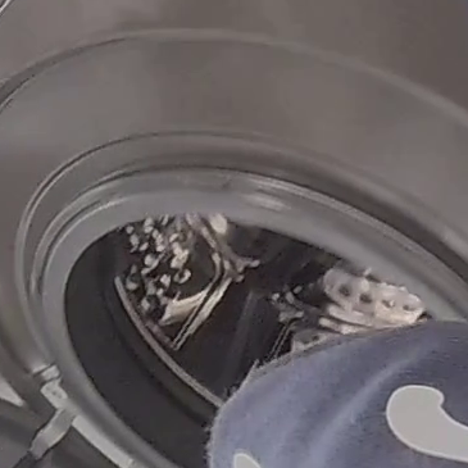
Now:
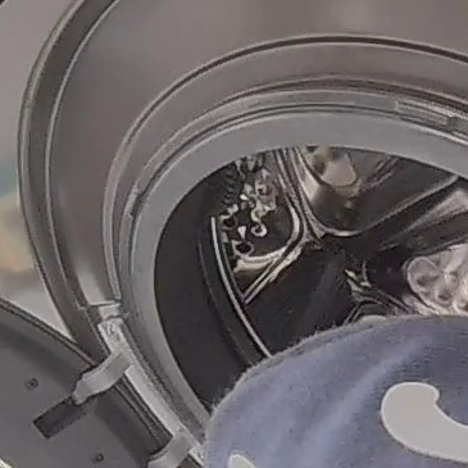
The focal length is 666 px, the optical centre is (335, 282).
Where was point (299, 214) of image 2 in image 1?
[218, 253]
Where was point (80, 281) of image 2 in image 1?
[20, 354]
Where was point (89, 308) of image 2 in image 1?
[33, 375]
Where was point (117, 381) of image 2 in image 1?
[67, 432]
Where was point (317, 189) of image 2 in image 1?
[228, 228]
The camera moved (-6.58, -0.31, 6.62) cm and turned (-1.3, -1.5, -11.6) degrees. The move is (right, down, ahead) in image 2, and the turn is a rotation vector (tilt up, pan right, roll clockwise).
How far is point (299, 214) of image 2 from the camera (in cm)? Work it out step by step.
Same point in image 1: (218, 253)
Lens distortion: small
Corrected for the turn = (218, 253) rotated by (1.3, 1.5, 11.6) degrees = (245, 217)
Disparity in x = 245 − 299 = -54 px
Pixels from centre = 245 − 335 = -90 px
Depth = (focal length × move right − pixels from centre × move ahead) ÷ disparity = (666 × (-6.58) − (-90) × 6.62) ÷ (-54) = (-4382.28 − (-595.8)) ÷ (-54) = -3786.48 ÷ (-54) = 70.1 cm
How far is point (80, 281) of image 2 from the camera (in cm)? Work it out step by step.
Same point in image 1: (20, 354)
Lens distortion: too large to triangulate
Depth by eye ≈ 40.4 cm
